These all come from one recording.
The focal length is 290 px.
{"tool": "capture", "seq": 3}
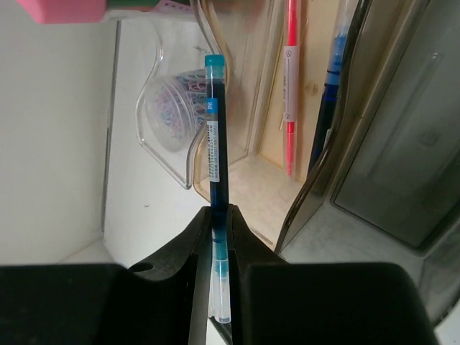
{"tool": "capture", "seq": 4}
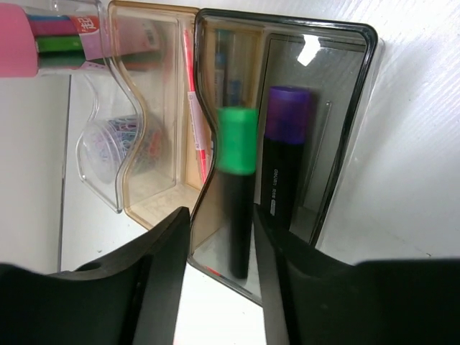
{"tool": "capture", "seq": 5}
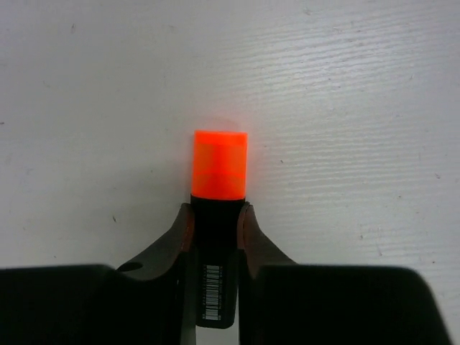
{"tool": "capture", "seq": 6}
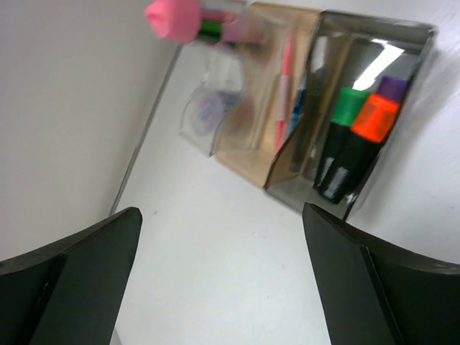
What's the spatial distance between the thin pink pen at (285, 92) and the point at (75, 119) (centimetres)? approximately 34.8 centimetres
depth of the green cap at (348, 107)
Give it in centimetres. approximately 25.2 centimetres
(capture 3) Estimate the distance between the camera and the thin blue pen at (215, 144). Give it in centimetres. approximately 12.8 centimetres
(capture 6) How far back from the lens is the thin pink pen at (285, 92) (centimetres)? approximately 31.1 centimetres
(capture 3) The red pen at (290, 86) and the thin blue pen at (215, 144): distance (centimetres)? approximately 8.5 centimetres
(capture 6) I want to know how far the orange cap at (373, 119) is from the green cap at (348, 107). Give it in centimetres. approximately 3.0 centimetres
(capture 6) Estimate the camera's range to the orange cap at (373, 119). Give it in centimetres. approximately 22.8 centimetres
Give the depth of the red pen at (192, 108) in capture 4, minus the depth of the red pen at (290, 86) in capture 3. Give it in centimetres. 4.8 centimetres
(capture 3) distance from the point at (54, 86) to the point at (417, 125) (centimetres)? approximately 38.0 centimetres
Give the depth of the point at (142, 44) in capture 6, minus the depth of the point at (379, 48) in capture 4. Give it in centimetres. 27.2 centimetres
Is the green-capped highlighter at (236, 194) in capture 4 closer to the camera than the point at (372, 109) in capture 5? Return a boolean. false
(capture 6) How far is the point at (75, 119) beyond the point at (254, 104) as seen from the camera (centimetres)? approximately 11.2 centimetres
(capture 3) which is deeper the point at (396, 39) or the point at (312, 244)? the point at (312, 244)
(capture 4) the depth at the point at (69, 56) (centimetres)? approximately 18.7 centimetres
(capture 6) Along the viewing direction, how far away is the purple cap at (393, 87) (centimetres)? approximately 22.4 centimetres
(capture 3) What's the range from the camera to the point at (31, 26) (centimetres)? approximately 27.3 centimetres
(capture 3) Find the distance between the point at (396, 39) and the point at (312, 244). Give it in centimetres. approximately 12.2 centimetres
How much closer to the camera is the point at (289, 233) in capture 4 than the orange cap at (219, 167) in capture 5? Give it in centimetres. 3.0 centimetres
